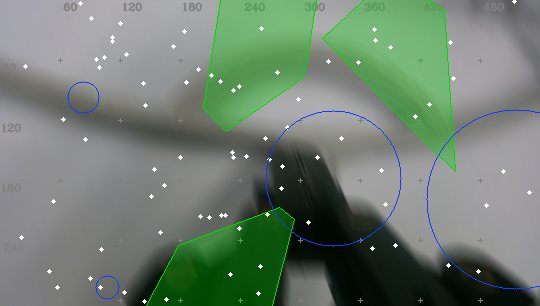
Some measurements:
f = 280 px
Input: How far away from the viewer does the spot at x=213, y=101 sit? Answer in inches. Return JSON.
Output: {"answer_in": 4.8}
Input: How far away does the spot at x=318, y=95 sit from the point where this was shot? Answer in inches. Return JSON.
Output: {"answer_in": 5.3}
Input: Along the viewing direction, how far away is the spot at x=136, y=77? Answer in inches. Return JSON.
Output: {"answer_in": 4.8}
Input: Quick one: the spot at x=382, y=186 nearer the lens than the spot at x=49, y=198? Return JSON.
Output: {"answer": false}
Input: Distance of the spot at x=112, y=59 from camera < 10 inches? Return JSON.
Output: {"answer": true}
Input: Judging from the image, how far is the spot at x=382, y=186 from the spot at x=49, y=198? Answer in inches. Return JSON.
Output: {"answer_in": 5.4}
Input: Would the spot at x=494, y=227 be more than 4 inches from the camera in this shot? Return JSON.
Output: {"answer": true}
